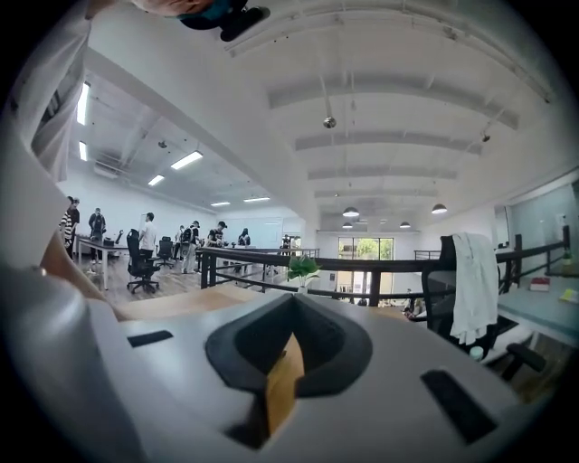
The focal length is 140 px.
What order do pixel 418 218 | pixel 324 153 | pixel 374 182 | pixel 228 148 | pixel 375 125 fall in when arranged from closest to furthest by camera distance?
pixel 228 148 → pixel 375 125 → pixel 324 153 → pixel 374 182 → pixel 418 218

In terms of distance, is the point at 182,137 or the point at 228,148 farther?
the point at 182,137

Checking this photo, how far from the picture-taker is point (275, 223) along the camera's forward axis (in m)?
5.577

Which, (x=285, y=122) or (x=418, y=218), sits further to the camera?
(x=418, y=218)

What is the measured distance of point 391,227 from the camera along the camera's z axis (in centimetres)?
556.0

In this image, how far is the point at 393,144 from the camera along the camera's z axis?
2675mm

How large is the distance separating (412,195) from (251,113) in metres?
5.927

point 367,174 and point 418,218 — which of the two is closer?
point 367,174

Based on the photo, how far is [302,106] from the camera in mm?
2076

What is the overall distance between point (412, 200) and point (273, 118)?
612.8 centimetres

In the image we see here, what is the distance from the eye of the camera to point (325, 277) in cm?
502.5

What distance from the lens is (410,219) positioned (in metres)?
5.328

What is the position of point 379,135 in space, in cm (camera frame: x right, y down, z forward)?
(200.9, -216.5, 257.3)

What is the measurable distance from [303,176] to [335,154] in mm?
1213

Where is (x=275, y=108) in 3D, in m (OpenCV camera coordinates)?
(-0.364, -2.235, 2.113)

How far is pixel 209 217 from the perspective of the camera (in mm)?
5456

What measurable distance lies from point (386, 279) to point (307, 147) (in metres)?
5.307

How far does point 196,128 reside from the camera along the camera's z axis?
100.9 centimetres

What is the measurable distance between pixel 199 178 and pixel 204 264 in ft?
14.888

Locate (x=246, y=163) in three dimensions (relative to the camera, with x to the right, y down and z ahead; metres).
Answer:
(-0.666, -0.878, 1.739)

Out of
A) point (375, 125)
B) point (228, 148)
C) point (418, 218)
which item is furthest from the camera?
point (418, 218)

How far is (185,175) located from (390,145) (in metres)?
6.538

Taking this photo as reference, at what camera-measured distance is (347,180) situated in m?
4.400
